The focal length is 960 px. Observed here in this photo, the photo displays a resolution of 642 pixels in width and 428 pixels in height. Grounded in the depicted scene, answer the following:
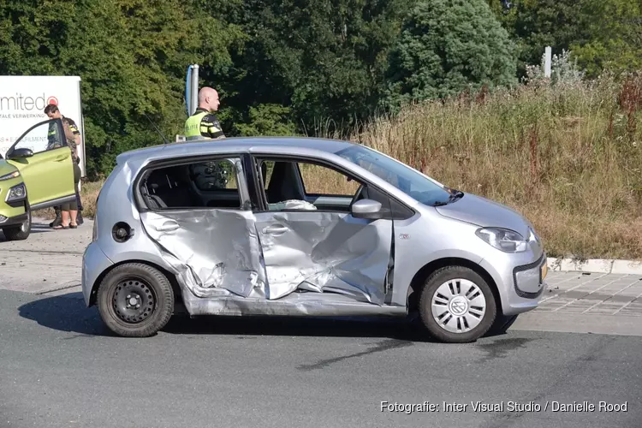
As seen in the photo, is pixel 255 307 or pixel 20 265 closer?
pixel 255 307

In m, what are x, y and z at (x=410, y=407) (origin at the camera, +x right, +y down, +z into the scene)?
(0.58, 1.25, 6.20)

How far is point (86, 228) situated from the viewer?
16.3m

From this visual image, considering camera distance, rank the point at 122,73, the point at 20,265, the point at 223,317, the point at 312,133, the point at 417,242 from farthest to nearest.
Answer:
the point at 312,133 > the point at 122,73 > the point at 20,265 > the point at 223,317 > the point at 417,242

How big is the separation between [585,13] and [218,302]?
51244 millimetres

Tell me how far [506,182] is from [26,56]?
2585 centimetres

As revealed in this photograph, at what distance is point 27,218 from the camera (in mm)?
15023

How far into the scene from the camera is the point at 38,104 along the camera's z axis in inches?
832

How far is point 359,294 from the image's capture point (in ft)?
25.7

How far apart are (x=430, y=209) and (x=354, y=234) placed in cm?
65

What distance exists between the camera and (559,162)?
14.0 meters

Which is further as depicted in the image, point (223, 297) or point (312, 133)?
point (312, 133)

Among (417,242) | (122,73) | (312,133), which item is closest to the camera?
(417,242)

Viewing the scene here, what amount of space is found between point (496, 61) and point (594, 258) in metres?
31.9

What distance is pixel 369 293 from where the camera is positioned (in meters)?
7.82

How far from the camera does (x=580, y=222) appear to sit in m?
11.8

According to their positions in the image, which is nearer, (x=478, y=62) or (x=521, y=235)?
(x=521, y=235)

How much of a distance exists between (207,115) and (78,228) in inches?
223

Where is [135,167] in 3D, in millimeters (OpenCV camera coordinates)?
(-1604, -404, 8344)

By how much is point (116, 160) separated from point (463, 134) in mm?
8173

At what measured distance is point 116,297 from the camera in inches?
325

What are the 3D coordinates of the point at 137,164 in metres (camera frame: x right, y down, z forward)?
(-1.59, -0.43, 8.35)

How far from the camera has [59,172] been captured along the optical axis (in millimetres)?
15695
